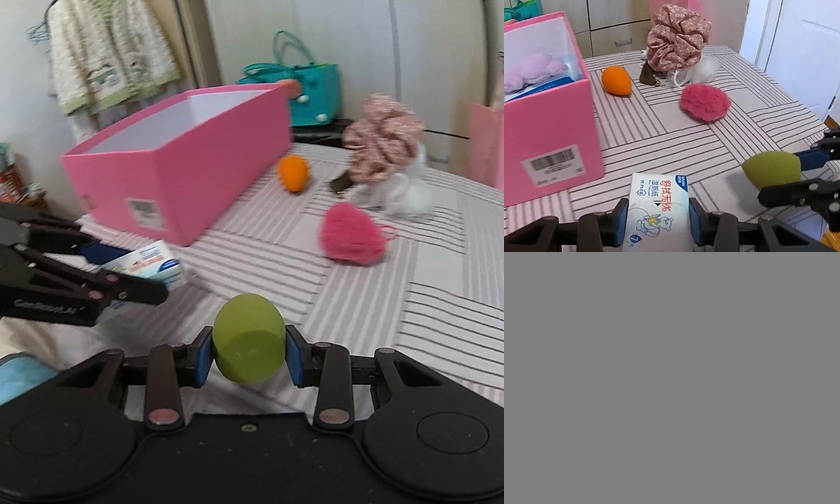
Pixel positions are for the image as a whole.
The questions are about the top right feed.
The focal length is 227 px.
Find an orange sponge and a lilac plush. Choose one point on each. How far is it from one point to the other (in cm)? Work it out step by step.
Orange sponge: at (617, 80), depth ≈ 30.1 cm
Lilac plush: at (530, 71), depth ≈ 28.6 cm
Gap in the image plane ≈ 13.6 cm
Depth gap = 30.1 - 28.6 = 1.5 cm
Distance = sqrt(gap in the image plane^2 + depth gap^2) = sqrt(13.6^2 + 1.5^2) = 13.7 cm
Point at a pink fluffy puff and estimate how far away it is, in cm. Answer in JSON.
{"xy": [705, 103], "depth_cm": 27.1}
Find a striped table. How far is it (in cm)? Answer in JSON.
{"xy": [745, 84], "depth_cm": 36.9}
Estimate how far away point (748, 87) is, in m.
0.365
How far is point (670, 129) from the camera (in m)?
0.276
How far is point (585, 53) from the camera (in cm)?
105.1
